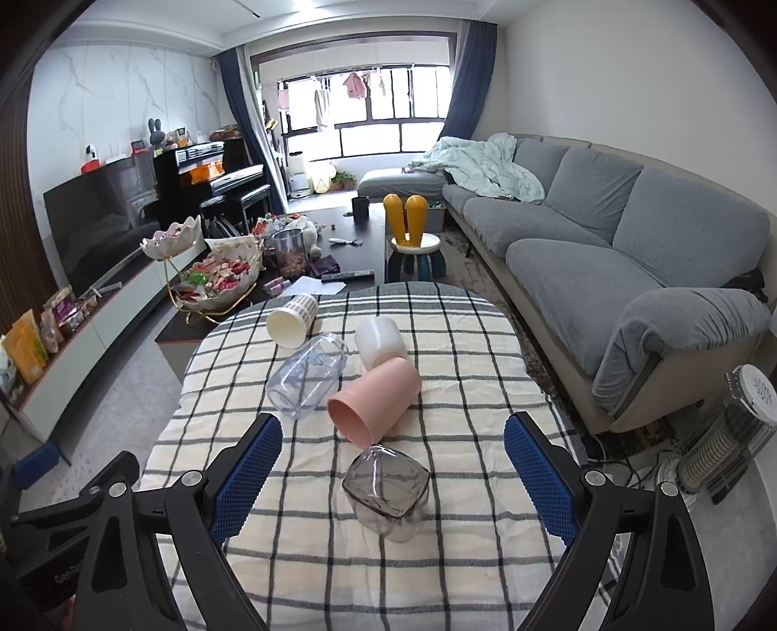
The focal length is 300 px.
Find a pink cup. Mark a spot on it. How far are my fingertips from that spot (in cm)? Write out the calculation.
Where the fingertips would meet: pixel (395, 416), depth ≈ 12.9 cm
Pink cup: pixel (373, 402), depth ≈ 31.4 cm
Forward = object depth − fingertip depth = 31.4 − 12.9 = 18.5 cm
Right of the fingertips ≈ -2.2 cm
Down from the fingertips ≈ 3.6 cm
Distance = √(forward² + right² + down²) = √(18.5² + (-2.2)² + 3.6²) = 19.0 cm
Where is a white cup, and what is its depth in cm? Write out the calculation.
Location: (379, 338)
Edge pixels: (356, 348), (401, 334)
Span in the image = √((401 − 356)² + (348 − 334)²) = 47 px
Physical span ≈ 6.6 cm
Distance from the camera = focal length × physical span / span in the image = 300 × 6.6 / 47 = 42.1 cm
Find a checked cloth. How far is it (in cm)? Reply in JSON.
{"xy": [481, 557], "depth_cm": 22.1}
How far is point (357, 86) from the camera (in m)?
2.766
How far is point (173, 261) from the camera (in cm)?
163.5
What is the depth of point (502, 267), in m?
1.249
